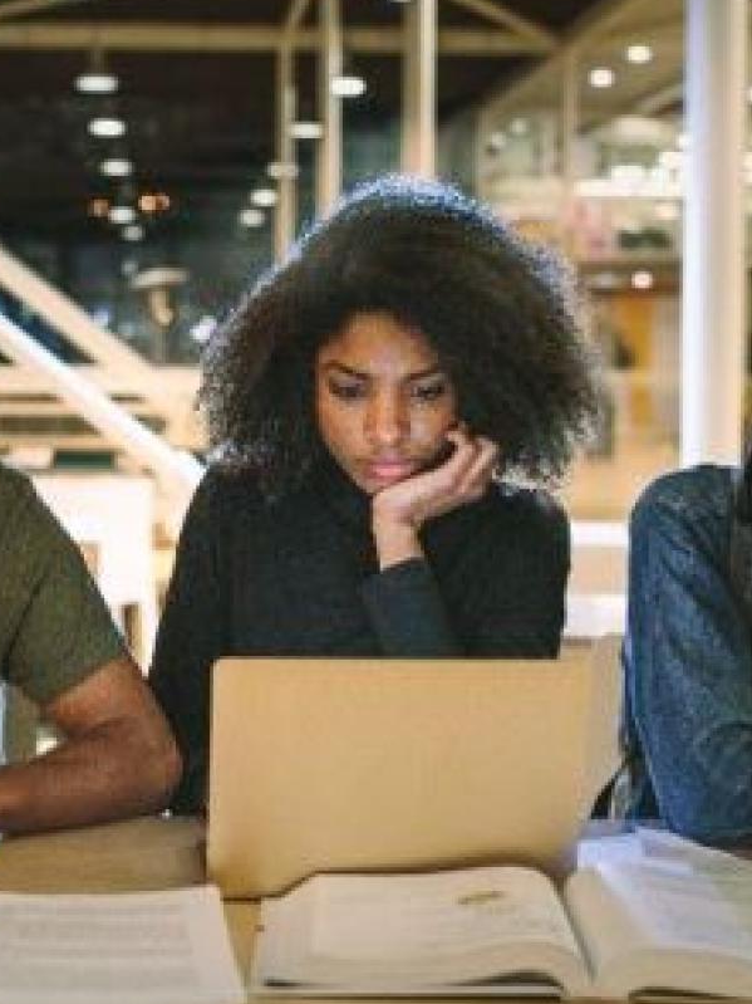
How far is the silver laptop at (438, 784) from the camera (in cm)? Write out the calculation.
Endpoints: (209, 779), (613, 755)
Real size ≈ 28.8 cm
Size in pixels = √((613 - 209)² + (779 - 755)²) = 405 px
Focal length ≈ 2090 px
Distance = focal length · real size / size in pixels = 2090 · 28.8 / 405 = 148.6 cm
